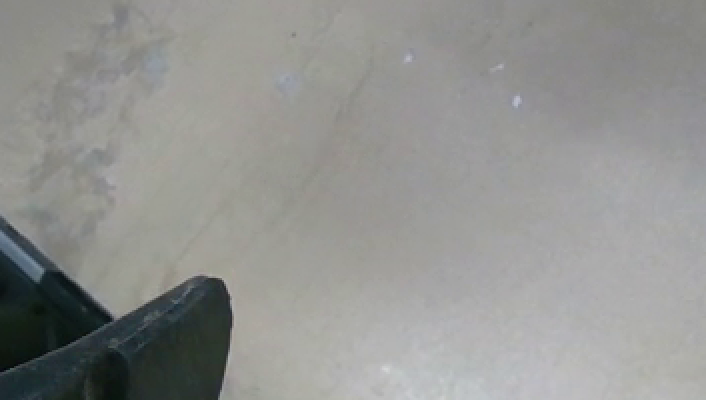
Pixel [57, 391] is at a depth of 3.9 inches.
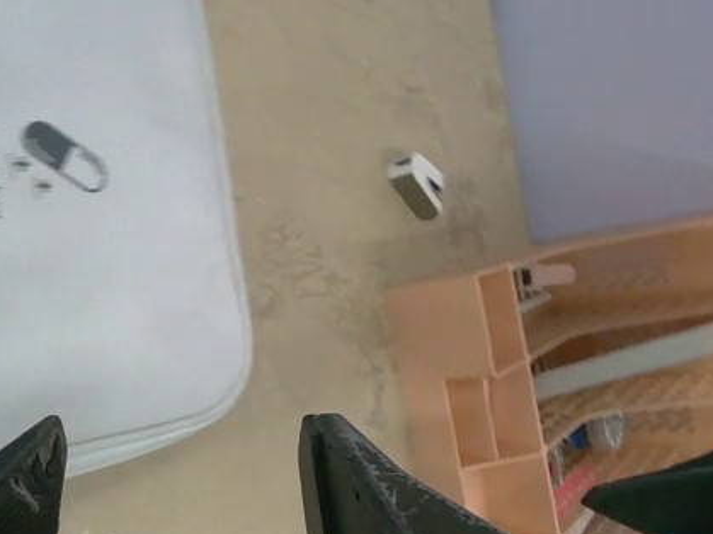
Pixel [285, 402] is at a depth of 20.8 inches.
